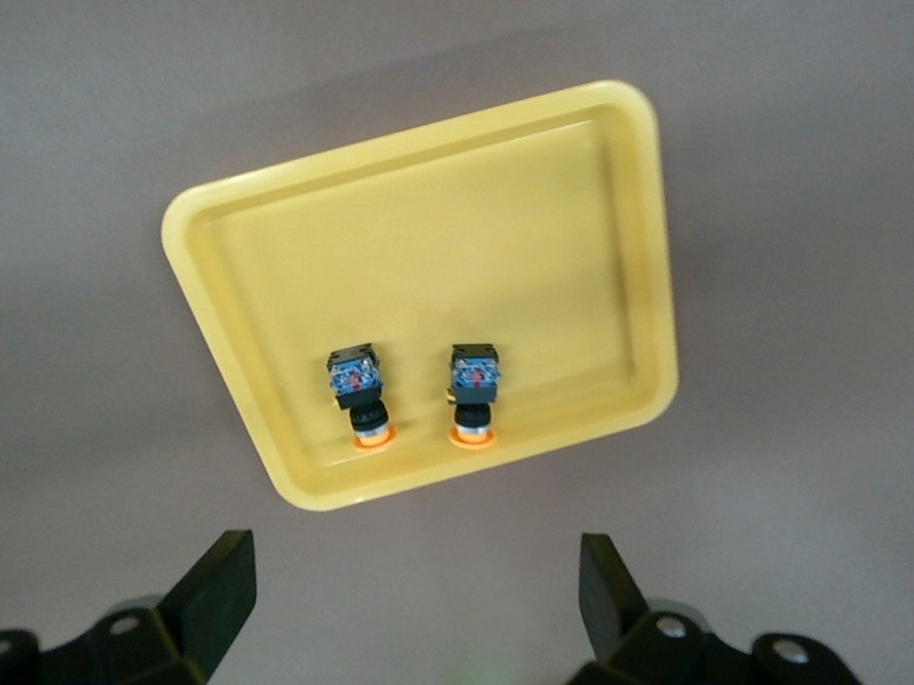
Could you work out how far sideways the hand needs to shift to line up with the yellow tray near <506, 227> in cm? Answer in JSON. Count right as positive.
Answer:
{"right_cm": 4.7}
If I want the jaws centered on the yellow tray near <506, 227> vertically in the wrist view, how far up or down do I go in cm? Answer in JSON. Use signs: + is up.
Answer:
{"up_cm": 11.7}
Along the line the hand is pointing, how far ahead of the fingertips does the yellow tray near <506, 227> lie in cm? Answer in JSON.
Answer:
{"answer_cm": 26.0}
